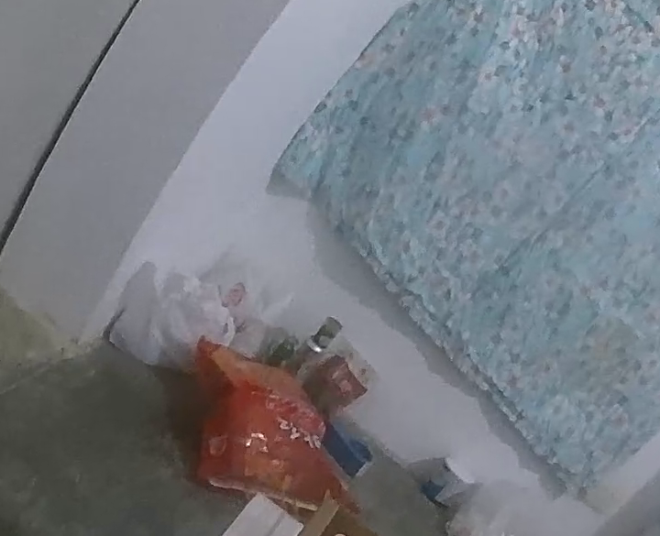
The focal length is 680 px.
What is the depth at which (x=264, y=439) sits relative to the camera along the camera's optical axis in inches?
50.63

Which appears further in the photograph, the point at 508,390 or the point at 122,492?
the point at 508,390

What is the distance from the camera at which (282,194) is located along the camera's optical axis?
1.833 m

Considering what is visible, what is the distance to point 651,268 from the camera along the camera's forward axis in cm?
162.0

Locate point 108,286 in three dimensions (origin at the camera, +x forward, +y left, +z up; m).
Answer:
(1.357, 0.454, -0.027)

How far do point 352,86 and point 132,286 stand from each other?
0.762 meters

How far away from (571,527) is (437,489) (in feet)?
1.359

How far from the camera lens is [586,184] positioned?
1641 millimetres

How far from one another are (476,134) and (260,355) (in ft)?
2.544

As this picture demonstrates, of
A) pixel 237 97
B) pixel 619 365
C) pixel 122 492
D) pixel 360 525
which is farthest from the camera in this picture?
pixel 619 365

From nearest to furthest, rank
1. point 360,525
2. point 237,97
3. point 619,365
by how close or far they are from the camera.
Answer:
point 360,525 < point 237,97 < point 619,365

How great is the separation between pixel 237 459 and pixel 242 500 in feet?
0.346

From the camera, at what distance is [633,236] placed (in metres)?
1.624

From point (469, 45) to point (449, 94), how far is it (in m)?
0.142

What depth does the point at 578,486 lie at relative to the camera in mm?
1716

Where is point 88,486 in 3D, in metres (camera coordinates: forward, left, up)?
(1.059, 0.412, -0.356)

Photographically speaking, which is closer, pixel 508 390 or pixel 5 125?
pixel 5 125

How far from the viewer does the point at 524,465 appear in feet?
5.779

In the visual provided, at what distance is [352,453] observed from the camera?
1.638m

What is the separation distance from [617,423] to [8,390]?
4.831ft

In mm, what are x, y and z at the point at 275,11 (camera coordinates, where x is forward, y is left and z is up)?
(1207, 102, 481)

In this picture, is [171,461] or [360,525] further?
[171,461]

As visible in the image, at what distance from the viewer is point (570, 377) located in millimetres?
1698
